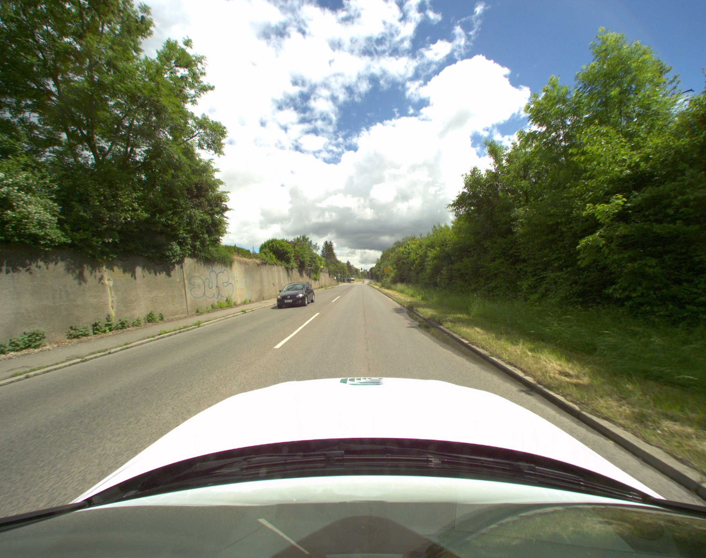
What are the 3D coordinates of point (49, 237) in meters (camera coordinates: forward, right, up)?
(7.19, -8.39, 1.06)

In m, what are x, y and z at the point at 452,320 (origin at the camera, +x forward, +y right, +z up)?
(8.51, 3.05, -1.35)

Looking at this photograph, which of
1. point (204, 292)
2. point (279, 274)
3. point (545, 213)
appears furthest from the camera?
point (279, 274)

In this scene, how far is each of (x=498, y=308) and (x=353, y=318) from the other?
5240 mm

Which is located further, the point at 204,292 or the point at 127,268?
the point at 204,292

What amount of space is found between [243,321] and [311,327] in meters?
3.99

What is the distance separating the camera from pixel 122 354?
6.19 metres

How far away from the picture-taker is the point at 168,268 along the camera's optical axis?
11.9 m

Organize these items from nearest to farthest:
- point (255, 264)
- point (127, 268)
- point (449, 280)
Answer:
point (127, 268), point (449, 280), point (255, 264)

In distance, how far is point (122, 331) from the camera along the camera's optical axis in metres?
8.90

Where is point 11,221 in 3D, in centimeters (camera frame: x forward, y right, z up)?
(625, -819, 131)

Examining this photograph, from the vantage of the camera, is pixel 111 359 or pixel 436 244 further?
pixel 436 244

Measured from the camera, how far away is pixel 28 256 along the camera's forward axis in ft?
22.8

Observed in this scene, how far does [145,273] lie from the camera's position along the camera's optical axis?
1063cm

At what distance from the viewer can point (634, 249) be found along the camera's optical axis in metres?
6.40

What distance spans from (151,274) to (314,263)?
34.1 m

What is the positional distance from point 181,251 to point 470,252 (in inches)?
594

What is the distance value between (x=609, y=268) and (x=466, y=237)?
26.6 feet

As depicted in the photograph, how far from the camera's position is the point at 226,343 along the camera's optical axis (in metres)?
6.71

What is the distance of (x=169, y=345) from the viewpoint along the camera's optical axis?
707cm

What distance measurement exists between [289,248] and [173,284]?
19.7m

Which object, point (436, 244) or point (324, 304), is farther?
point (436, 244)

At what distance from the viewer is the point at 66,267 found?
7.77 metres
